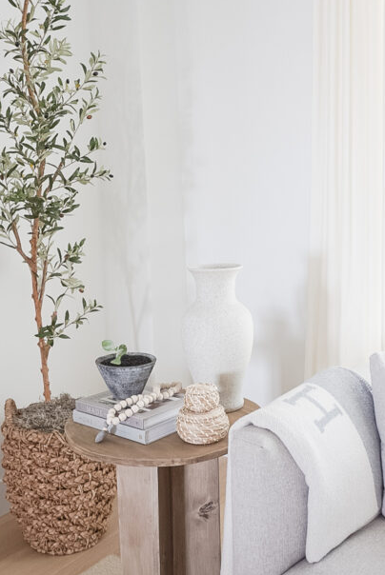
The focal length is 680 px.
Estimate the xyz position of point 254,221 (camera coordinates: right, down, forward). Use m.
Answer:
(0.27, -0.28, 2.86)

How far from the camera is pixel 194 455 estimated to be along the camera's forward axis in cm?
166

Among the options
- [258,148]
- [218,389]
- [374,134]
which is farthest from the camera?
[258,148]

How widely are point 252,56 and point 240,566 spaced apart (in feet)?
6.63

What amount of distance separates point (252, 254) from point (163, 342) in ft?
1.83

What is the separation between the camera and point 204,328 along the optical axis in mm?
1921

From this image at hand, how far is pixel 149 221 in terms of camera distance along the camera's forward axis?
2.91 m

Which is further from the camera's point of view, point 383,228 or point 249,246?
point 249,246

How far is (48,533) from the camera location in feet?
7.61

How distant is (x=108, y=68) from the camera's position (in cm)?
293

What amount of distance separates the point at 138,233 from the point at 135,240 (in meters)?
0.03

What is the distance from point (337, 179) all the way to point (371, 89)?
34 centimetres

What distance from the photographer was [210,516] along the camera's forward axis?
1.84 metres

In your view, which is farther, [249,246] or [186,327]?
[249,246]

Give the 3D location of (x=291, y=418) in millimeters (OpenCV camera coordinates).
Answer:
(218, 287, 1513)

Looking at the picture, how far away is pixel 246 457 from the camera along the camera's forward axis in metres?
1.47

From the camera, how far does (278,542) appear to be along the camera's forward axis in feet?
4.78

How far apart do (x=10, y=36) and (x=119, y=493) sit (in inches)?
59.5

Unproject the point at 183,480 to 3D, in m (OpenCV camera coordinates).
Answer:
(-0.02, 0.52, 1.87)

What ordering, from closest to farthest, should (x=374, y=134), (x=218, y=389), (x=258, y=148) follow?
(x=218, y=389)
(x=374, y=134)
(x=258, y=148)

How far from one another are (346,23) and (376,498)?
1.64 metres

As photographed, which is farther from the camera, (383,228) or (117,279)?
(117,279)

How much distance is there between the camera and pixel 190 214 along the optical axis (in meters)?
3.08
